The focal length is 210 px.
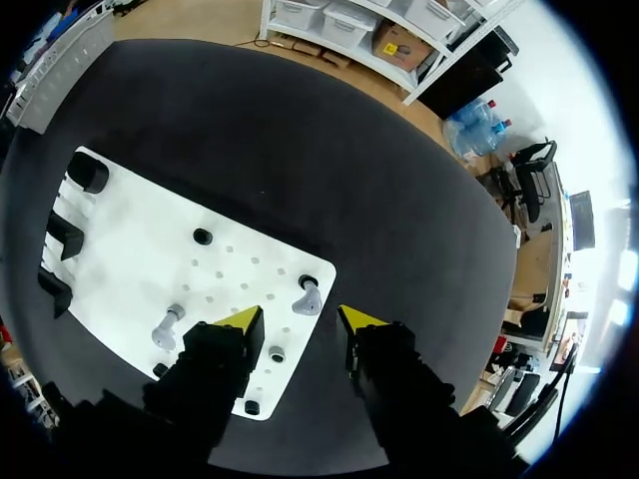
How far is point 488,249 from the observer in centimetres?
21.7

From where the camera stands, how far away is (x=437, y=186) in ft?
0.651

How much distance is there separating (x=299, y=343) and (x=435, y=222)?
177 mm

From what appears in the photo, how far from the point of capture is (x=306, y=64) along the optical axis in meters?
1.052

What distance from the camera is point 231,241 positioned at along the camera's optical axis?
14.2 centimetres

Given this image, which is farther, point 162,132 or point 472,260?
point 472,260

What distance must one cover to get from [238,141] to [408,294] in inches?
8.01

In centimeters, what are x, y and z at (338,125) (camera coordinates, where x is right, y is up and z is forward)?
(3.0, 10.1, 17.8)

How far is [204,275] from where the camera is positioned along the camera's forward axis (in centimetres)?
13.5

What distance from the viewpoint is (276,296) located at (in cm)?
14.5

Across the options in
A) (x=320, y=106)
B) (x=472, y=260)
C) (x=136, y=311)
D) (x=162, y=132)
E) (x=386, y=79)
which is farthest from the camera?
(x=386, y=79)

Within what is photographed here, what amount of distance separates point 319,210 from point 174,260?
11.8 cm

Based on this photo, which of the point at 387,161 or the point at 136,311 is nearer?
the point at 136,311

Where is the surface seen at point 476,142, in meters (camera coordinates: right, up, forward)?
(1.196, 0.641, 1.024)

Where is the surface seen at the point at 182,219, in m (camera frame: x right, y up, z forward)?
(-0.091, 0.010, 0.135)

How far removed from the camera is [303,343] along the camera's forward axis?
0.145 meters

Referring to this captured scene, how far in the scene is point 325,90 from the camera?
180 mm

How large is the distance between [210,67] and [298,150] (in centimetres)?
14.6

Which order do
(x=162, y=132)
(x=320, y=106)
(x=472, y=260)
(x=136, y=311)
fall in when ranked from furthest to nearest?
(x=472, y=260) → (x=320, y=106) → (x=162, y=132) → (x=136, y=311)

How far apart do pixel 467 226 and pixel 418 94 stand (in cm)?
138.9

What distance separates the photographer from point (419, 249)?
18.3 cm

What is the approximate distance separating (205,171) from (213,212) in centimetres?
3.7

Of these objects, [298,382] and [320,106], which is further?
[320,106]
